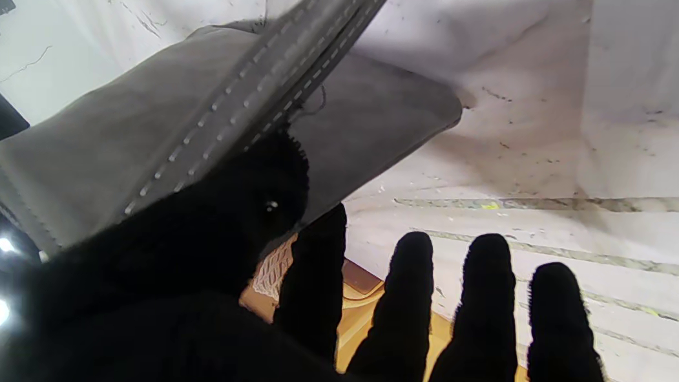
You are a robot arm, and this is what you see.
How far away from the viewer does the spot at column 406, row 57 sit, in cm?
17.2

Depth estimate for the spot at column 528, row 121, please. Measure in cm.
15.1

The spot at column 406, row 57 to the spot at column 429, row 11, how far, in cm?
2.9

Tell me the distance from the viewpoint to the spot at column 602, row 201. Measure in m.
0.155

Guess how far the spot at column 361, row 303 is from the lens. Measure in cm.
60.7

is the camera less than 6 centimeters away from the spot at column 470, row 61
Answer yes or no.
no

